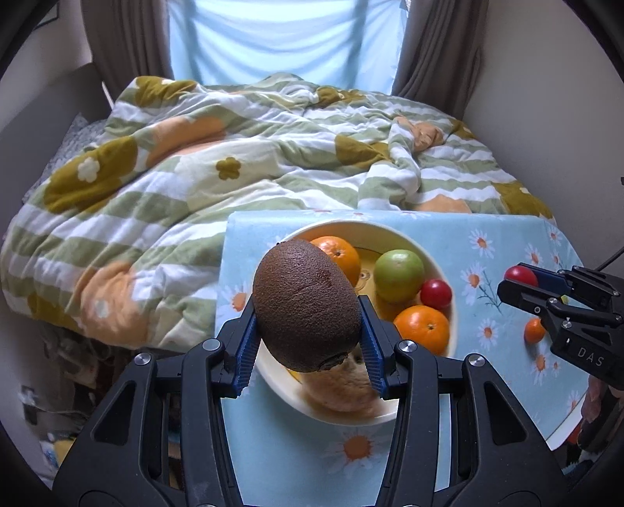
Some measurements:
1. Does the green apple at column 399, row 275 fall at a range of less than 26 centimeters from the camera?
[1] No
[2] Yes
[2] Yes
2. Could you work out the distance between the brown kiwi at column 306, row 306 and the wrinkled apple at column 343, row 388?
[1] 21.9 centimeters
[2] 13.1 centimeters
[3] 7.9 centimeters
[3] 7.9 centimeters
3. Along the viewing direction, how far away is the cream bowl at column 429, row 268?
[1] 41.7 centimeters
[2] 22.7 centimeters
[2] 22.7 centimeters
